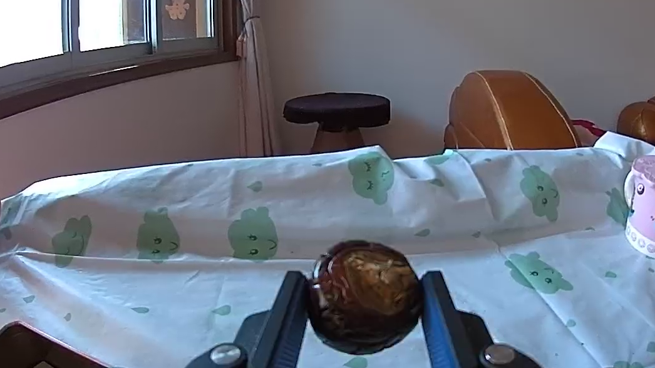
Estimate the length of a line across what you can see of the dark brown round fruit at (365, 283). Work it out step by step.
True span ≈ 3.5 cm
Endpoints: (365, 240), (365, 353)
Span in the image = 353 − 240 = 113 px
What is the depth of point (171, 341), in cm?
21.3
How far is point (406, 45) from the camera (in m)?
2.292
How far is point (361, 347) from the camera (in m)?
0.107
